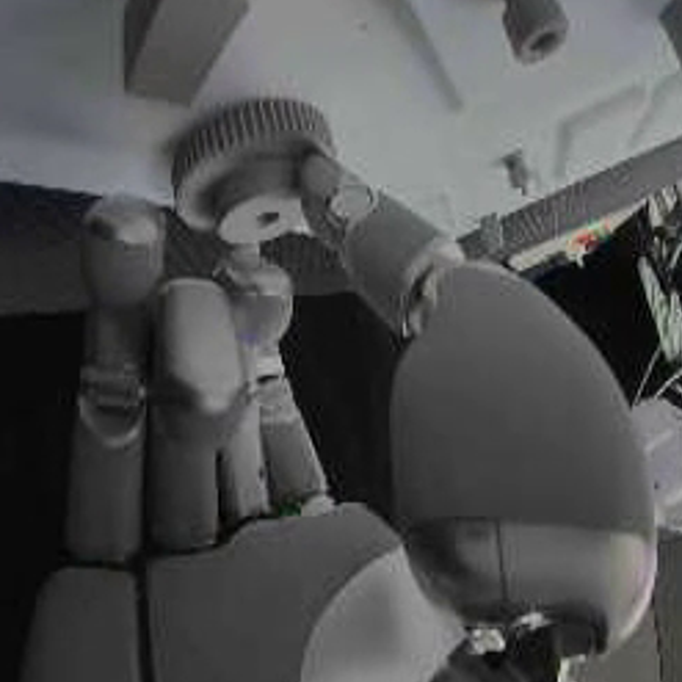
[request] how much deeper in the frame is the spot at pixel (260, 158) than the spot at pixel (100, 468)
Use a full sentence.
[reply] The difference in camera distance, the spot at pixel (260, 158) minus the spot at pixel (100, 468), is 3.8 cm.
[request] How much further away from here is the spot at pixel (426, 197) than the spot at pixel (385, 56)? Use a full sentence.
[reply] The depth offset of the spot at pixel (426, 197) relative to the spot at pixel (385, 56) is 13.3 cm.
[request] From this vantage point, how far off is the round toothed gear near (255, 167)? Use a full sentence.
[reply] The distance between the camera and the round toothed gear near (255, 167) comes out to 11.0 cm.
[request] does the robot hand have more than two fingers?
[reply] Yes, several fingers
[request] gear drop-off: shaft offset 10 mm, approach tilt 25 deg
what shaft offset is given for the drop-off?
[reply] The shaft offset is 10 mm.
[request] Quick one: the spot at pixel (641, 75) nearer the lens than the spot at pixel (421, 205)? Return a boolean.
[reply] True
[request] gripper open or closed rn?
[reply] It's closed, pinching the gear.
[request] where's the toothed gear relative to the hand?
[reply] Between the thumb and a fingertip
